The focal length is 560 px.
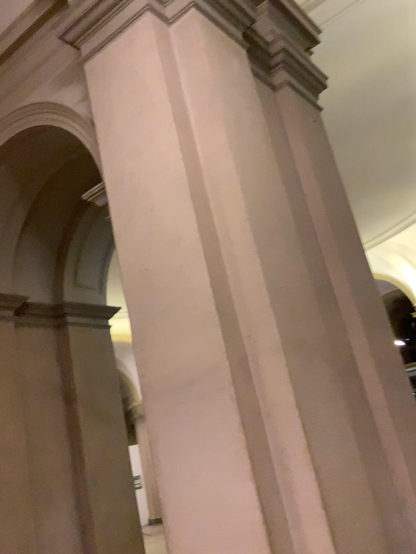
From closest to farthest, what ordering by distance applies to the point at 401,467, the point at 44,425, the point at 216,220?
1. the point at 216,220
2. the point at 401,467
3. the point at 44,425

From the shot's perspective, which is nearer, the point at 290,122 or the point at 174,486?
the point at 174,486

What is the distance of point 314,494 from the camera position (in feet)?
7.64

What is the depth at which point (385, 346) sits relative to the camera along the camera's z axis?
140 inches

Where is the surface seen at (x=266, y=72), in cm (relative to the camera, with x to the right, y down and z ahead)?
(40, -140, 384)

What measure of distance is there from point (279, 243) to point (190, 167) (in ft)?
1.94

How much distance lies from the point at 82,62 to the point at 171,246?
154 cm

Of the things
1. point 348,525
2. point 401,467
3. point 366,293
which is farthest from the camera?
point 366,293

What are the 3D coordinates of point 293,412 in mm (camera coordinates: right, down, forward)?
(362, 577, 2416)

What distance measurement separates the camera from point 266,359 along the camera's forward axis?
2.53 metres

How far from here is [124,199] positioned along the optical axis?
9.81 feet

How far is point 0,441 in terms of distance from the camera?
414 centimetres

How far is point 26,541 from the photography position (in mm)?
4051

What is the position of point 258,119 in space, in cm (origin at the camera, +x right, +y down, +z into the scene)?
(29, -91, 326)

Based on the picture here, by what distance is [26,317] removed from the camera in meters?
4.77

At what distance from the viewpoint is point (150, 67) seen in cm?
298

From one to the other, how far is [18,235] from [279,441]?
3239 millimetres

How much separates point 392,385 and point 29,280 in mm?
3157

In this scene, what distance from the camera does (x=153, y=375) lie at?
2676mm

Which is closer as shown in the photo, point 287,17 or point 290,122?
point 290,122

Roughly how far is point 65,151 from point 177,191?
1961 mm

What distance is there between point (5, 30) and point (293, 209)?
260 cm

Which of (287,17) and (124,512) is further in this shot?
(124,512)
